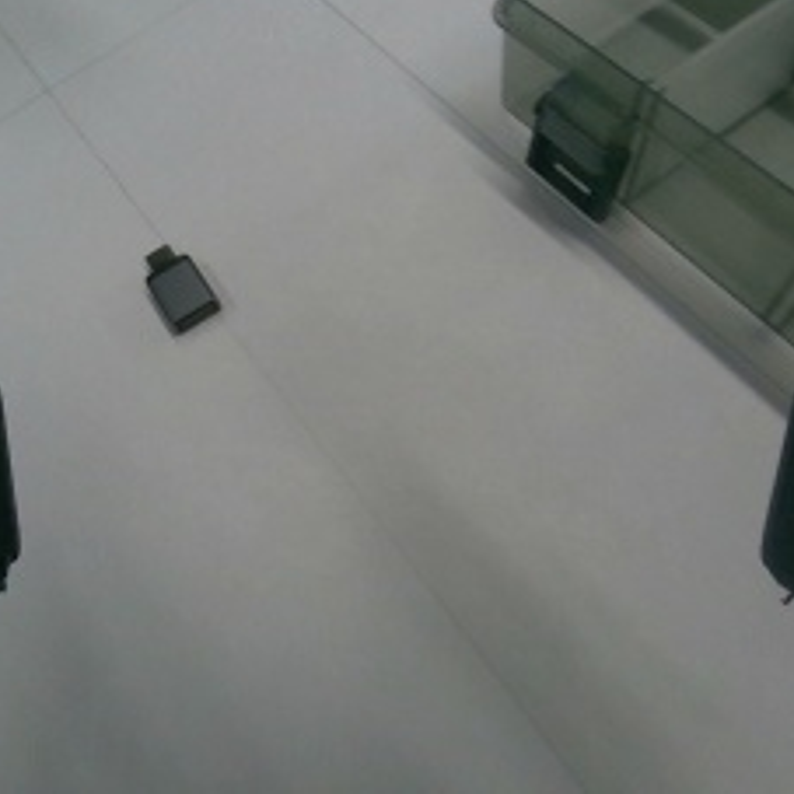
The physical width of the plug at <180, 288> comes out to 15 millimeters.
